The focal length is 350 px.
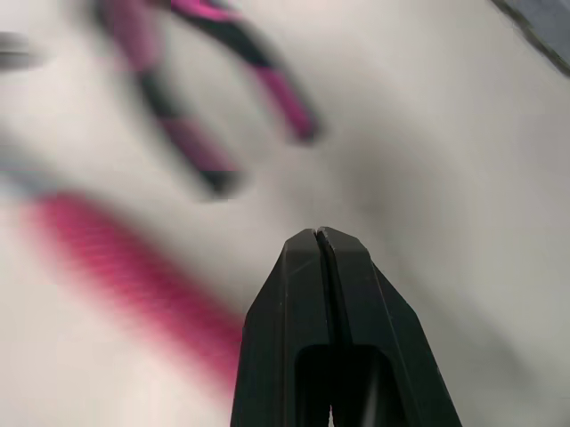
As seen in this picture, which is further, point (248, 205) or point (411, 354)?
point (248, 205)

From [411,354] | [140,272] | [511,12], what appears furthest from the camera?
[511,12]

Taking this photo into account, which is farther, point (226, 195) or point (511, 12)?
point (511, 12)

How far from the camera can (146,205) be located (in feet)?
0.401

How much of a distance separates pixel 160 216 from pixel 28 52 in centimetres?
8.3

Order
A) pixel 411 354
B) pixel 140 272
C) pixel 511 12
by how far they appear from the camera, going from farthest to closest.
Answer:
1. pixel 511 12
2. pixel 140 272
3. pixel 411 354

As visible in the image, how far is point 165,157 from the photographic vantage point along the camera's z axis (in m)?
0.127

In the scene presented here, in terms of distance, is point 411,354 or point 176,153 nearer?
point 411,354

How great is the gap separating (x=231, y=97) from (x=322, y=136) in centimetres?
3.9

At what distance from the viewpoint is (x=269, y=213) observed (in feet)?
0.418

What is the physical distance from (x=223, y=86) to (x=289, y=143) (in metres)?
0.035

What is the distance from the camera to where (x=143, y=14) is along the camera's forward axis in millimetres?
140

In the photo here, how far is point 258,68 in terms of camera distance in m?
0.140

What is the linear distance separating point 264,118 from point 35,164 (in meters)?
0.082

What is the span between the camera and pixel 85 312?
11.1 cm

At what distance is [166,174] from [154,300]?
45 millimetres

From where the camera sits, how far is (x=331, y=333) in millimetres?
60

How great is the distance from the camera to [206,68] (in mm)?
137

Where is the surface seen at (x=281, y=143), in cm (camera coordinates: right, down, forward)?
(-0.2, -2.7, 13.4)

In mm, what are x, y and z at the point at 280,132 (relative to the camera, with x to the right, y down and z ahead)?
(-2, -32, 135)

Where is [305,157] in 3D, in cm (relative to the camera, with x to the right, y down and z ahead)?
(0.7, -2.1, 13.4)

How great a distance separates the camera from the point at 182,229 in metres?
0.122
